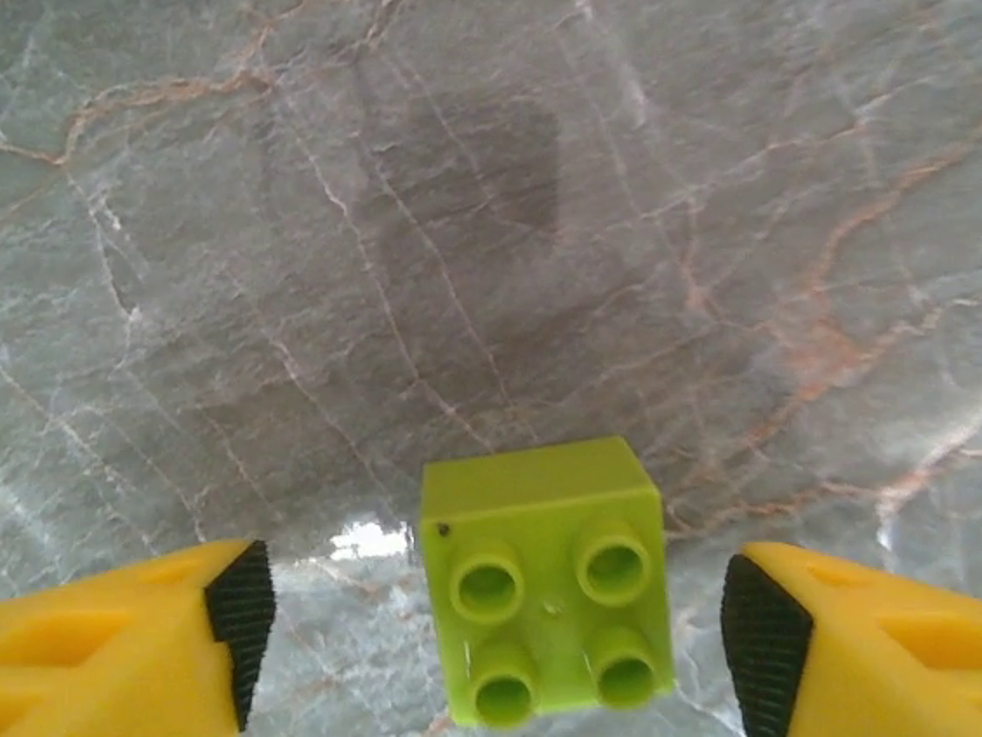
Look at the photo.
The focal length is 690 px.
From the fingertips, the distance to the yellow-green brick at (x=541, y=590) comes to 0.3 inches.
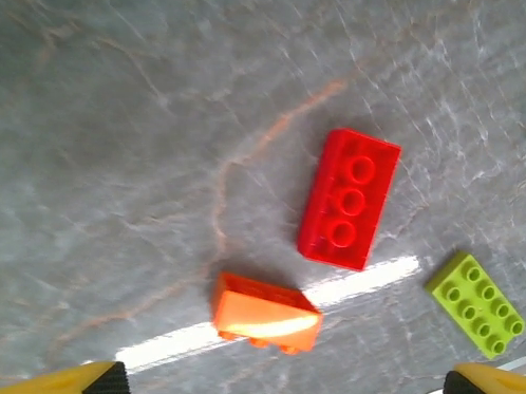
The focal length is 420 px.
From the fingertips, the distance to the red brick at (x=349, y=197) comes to 4.8 inches.
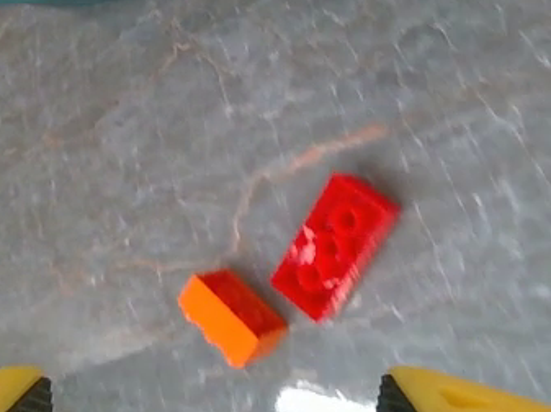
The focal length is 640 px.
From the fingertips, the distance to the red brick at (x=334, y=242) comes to 8.3 inches.
